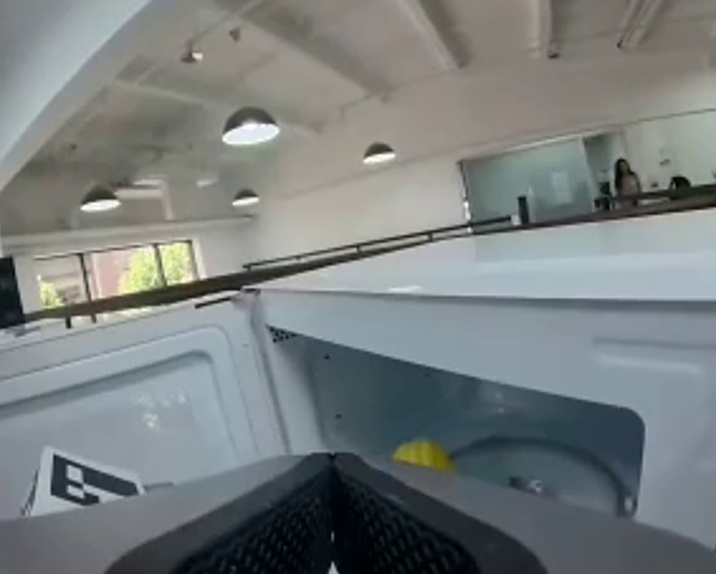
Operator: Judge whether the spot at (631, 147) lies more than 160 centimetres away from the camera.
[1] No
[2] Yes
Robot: [2]
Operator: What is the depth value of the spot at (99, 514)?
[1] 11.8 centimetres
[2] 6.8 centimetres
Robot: [2]
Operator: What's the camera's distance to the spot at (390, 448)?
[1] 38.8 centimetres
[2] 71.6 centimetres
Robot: [1]
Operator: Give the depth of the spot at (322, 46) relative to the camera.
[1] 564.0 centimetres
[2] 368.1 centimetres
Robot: [2]
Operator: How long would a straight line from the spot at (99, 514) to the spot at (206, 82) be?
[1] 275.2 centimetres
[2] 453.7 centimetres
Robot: [2]
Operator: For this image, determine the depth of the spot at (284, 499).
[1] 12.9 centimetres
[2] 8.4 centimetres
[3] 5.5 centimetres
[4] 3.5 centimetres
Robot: [2]
